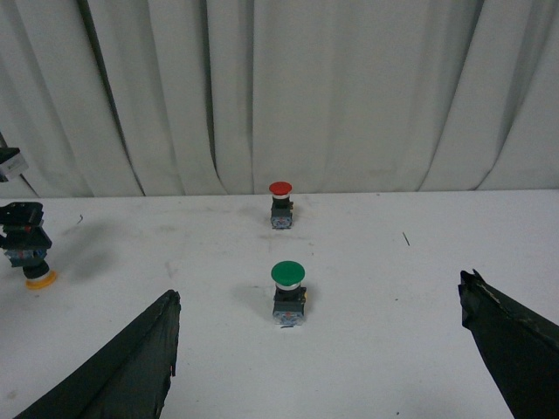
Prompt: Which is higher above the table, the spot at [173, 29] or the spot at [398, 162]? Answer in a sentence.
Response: The spot at [173, 29] is higher.

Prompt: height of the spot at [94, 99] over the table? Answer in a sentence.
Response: Its height is 20.8 centimeters.

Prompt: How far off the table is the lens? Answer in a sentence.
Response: The camera is at 33.5 centimeters.

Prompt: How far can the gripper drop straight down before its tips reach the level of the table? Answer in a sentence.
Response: The tips are 26.4 centimeters up.

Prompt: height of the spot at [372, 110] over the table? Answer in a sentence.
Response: It's 17.4 centimeters up.

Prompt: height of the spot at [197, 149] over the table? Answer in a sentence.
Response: Its height is 11.0 centimeters.

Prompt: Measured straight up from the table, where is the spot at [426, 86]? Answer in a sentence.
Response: It's 21.2 centimeters up.

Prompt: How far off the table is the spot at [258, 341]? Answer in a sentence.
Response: It's 0.0 centimeters up.

